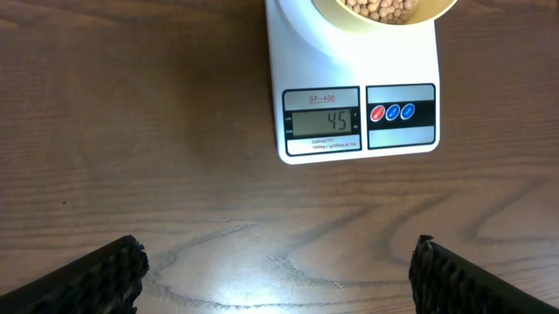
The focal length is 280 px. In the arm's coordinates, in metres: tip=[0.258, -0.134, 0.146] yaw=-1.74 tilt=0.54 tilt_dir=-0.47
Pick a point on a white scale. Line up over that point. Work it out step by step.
White scale: pixel (355, 79)
Where the gripper would land: (249, 205)
Error right in the image ~ 0.086 m
Error up in the image ~ 0.109 m
Image right, in the arm's axes = (cos(yaw), sin(yaw)) = (cos(-1.74), sin(-1.74)) = (-0.168, -0.986)
Image up, in the arm's axes = (-sin(yaw), cos(yaw)) = (0.986, -0.168)
Move = error right * image right + error up * image up = 0.086 * (-0.168, -0.986) + 0.109 * (0.986, -0.168) = (0.093, -0.103) m
New position = tip + move = (0.258, -0.134) + (0.093, -0.103) = (0.351, -0.237) m
Length of the move = sqrt(0.093**2 + (-0.103)**2) = 0.139 m
Lined up to begin with (within 0.02 m)? 0.139 >= 0.02, so no
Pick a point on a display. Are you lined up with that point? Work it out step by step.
Display: pixel (327, 121)
Where the gripper would land: (249, 205)
Error right in the image ~ 0.063 m
Error up in the image ~ 0.073 m
Image right, in the arm's axes = (cos(yaw), sin(yaw)) = (cos(-1.74), sin(-1.74)) = (-0.168, -0.986)
Image up, in the arm's axes = (-sin(yaw), cos(yaw)) = (0.986, -0.168)
Move = error right * image right + error up * image up = 0.063 * (-0.168, -0.986) + 0.073 * (0.986, -0.168) = (0.061, -0.074) m
New position = tip + move = (0.258, -0.134) + (0.061, -0.074) = (0.319, -0.208) m
Length of the move = sqrt(0.061**2 + (-0.074)**2) = 0.096 m
Lined up (within 0.02 m)? 0.096 >= 0.02, so no
